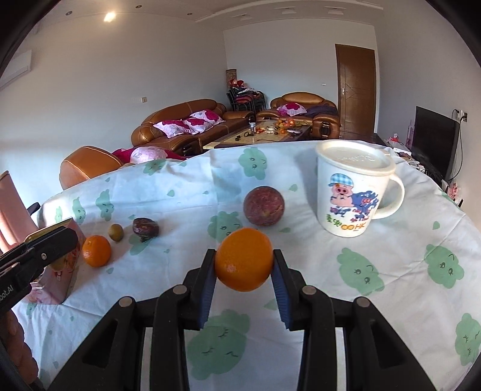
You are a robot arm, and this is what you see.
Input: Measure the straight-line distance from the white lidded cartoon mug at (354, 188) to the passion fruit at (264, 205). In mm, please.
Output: 102mm
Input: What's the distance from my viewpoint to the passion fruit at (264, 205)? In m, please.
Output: 0.210m
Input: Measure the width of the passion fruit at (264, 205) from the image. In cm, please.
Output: 5.0cm
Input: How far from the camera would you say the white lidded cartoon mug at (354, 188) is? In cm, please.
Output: 15.7cm
